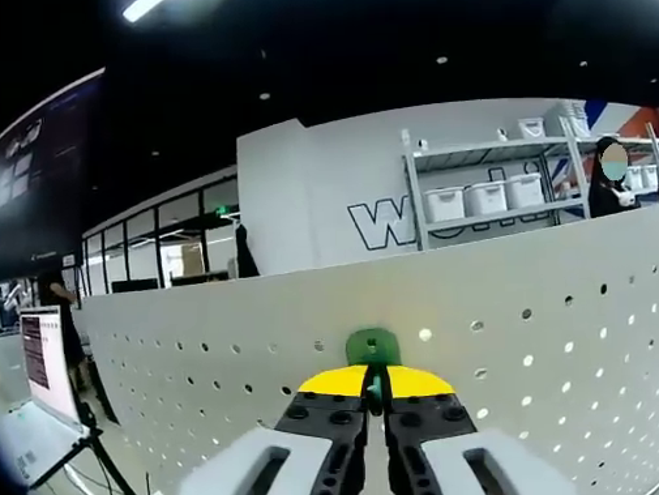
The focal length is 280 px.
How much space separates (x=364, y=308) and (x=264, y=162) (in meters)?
2.85

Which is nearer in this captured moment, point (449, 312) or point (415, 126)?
point (449, 312)

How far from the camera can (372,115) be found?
264.2 centimetres

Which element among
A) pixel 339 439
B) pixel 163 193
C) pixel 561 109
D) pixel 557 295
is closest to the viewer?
pixel 339 439

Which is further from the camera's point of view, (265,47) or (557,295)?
(265,47)

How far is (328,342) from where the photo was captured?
0.13 meters

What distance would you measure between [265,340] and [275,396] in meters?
0.04

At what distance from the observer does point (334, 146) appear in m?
2.69

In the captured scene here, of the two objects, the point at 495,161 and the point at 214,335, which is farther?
the point at 495,161

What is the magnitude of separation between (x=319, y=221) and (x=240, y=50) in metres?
1.75

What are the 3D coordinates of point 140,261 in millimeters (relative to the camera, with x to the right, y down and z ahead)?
(-3300, 279, 3953)

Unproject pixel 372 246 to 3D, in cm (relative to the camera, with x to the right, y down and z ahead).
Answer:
(40.2, -1.2, 256.5)

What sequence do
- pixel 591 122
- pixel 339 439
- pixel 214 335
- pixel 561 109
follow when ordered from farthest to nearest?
pixel 591 122
pixel 561 109
pixel 214 335
pixel 339 439

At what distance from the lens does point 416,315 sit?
4.62 inches

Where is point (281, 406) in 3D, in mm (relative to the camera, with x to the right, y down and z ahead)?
(-31, 90, 138)

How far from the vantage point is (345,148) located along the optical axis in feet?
8.78

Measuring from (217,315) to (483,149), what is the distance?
2322 millimetres

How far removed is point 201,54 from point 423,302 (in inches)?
99.54

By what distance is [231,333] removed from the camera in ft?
0.47

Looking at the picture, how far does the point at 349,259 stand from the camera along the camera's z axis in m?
2.59

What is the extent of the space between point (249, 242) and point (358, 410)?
2756 millimetres

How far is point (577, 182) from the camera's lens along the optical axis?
161.6cm

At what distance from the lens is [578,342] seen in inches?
3.65
